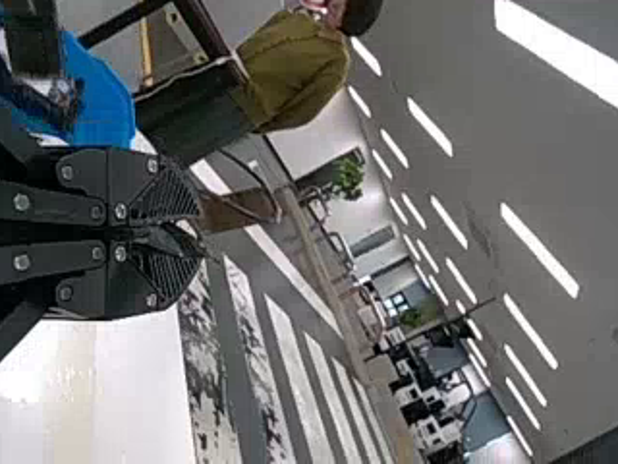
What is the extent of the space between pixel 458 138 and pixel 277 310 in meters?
2.93

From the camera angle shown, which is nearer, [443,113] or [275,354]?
[275,354]

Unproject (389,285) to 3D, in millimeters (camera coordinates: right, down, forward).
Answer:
(1561, 1031, 8070)

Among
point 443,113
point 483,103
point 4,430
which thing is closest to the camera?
point 4,430

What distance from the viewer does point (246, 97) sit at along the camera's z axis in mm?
1716

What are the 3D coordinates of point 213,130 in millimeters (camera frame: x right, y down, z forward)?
(-378, -405, 1695)

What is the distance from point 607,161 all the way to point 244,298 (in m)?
2.82

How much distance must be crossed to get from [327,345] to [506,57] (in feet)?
12.99

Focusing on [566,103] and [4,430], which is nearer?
[4,430]

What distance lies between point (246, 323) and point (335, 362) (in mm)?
2681

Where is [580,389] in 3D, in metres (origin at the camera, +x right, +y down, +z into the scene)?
(3.468, 2.017, 5.123)

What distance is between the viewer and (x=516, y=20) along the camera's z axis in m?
2.78

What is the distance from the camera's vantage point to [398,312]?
26.409 feet

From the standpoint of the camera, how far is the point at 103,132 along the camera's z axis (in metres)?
0.64

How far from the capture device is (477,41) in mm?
3515

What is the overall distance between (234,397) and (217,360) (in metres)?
0.23

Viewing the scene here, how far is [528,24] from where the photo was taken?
105.35 inches

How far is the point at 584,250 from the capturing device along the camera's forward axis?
136.89 inches

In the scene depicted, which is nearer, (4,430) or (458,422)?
(4,430)

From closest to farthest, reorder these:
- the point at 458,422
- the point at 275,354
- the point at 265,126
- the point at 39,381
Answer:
the point at 39,381 < the point at 265,126 < the point at 275,354 < the point at 458,422

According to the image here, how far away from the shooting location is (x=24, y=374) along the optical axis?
36.0 centimetres

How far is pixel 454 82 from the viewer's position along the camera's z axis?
169.75 inches

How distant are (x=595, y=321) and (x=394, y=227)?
4.34m
